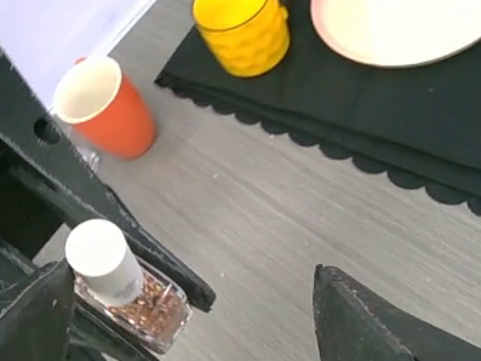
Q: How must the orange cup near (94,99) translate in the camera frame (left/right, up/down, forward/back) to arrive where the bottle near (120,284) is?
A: 93 mm right, 142 mm down and 454 mm back.
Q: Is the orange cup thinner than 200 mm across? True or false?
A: True.
